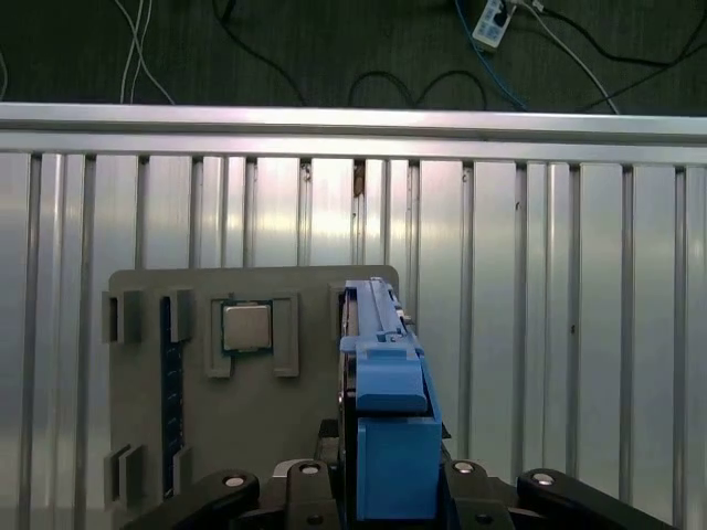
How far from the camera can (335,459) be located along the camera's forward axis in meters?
0.12

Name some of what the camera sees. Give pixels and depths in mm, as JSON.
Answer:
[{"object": "disk", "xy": [381, 375], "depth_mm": 111}, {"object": "small silver processor chip", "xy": [245, 327], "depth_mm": 303}]

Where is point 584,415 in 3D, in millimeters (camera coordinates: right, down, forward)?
(172, 107, 319)

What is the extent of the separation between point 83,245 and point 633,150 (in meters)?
0.41

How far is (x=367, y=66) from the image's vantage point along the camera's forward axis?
3.861 ft

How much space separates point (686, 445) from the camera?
1.046 ft

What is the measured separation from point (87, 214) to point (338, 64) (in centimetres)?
100.8

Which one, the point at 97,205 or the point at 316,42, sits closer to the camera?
the point at 97,205

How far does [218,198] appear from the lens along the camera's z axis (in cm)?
32.4

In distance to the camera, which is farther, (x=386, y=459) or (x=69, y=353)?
(x=69, y=353)

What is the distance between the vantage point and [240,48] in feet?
3.87

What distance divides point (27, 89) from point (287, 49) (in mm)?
722

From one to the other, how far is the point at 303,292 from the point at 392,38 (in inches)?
42.85

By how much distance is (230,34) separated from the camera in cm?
118.1

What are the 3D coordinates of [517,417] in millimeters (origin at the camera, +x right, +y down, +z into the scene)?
(123, 109, 321)

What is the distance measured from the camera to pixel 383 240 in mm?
324

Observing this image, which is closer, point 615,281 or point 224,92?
point 615,281

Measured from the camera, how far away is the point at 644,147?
32.2 cm
